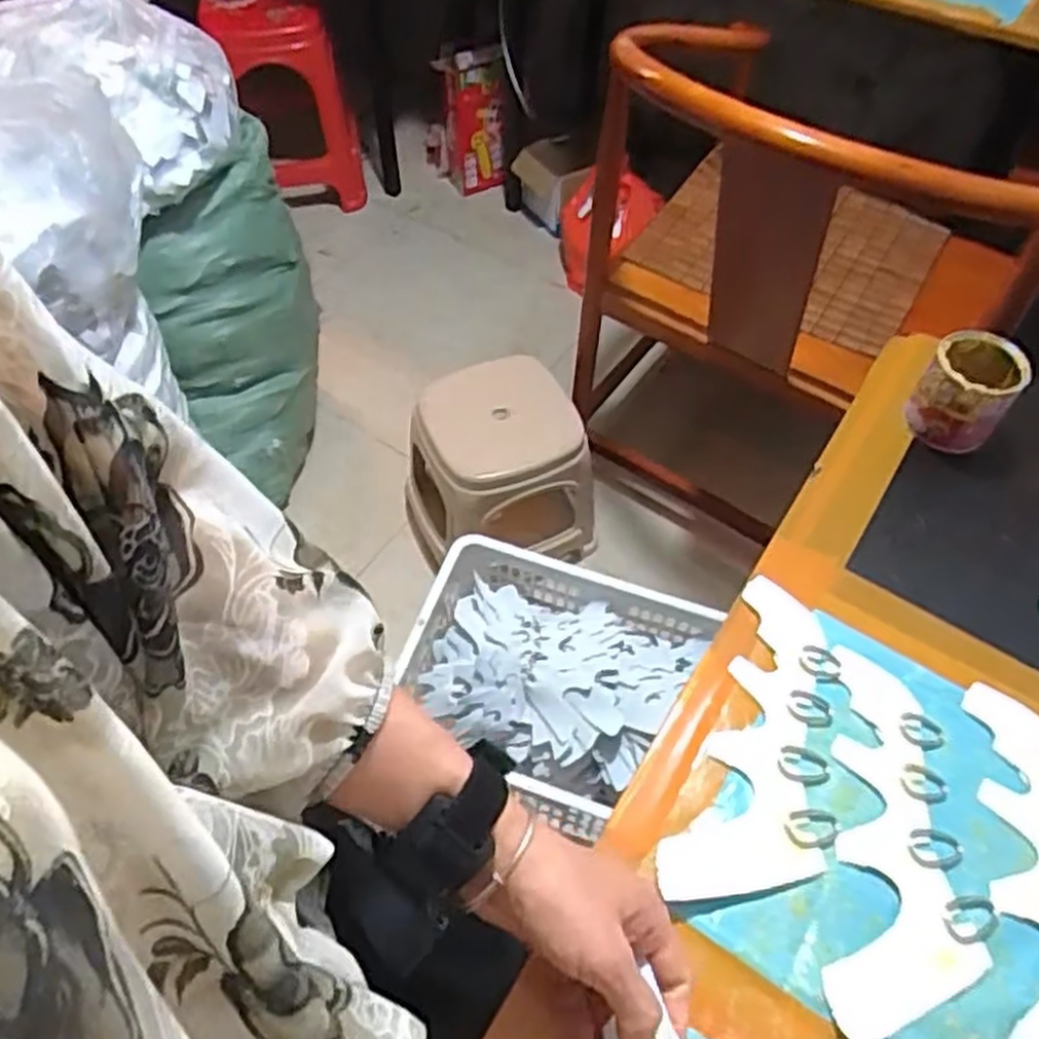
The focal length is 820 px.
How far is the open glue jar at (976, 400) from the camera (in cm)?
63.2
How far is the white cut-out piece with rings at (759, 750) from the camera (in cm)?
50.4
